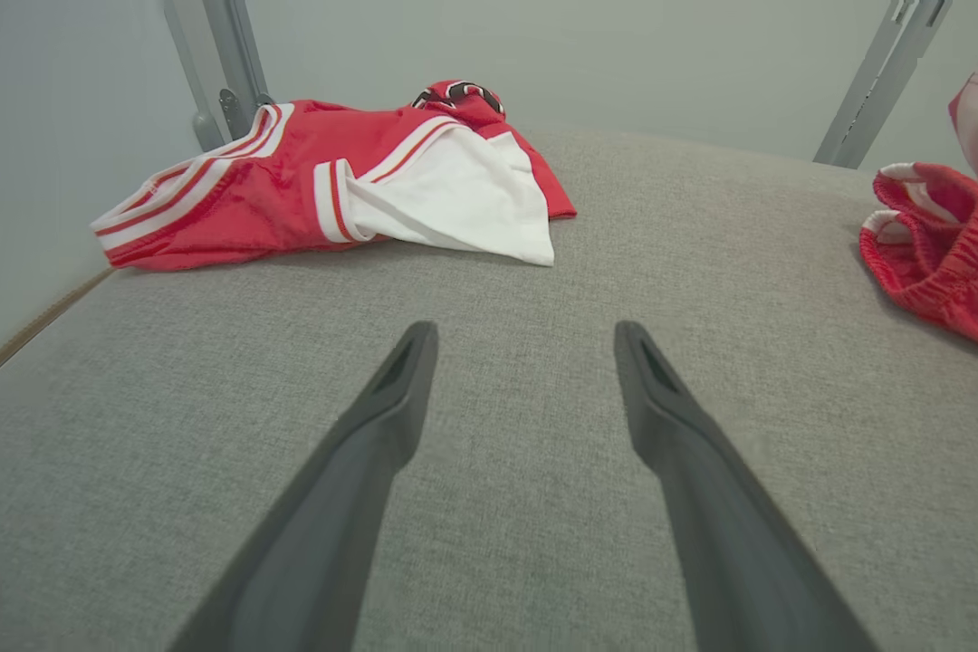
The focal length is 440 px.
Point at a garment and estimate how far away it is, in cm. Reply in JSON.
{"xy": [340, 177], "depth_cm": 22.9}
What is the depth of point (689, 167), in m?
0.369
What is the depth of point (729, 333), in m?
0.225
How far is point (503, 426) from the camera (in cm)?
18.7
